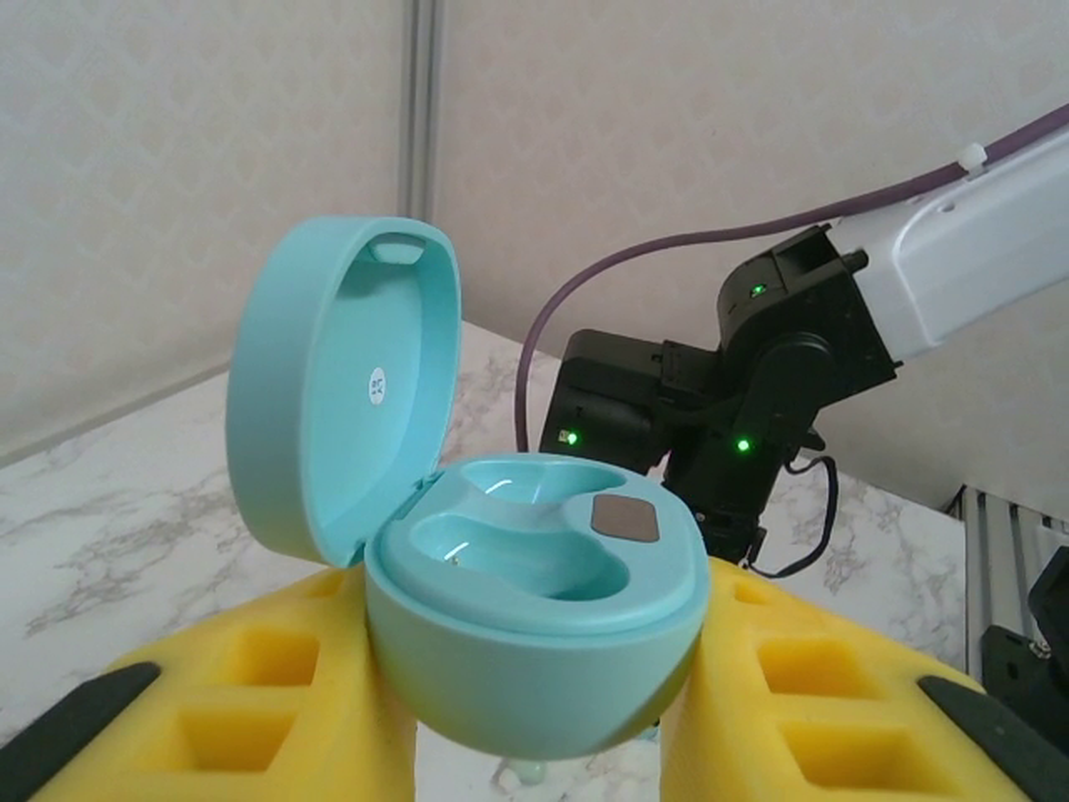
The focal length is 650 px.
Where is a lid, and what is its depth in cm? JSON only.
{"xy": [346, 351], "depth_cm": 9.5}
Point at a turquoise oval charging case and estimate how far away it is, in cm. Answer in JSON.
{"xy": [540, 580], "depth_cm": 8.1}
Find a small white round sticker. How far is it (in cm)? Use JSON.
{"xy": [376, 385], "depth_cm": 10.4}
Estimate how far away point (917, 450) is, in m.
0.69
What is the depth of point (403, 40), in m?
0.76
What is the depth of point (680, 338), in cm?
77.8
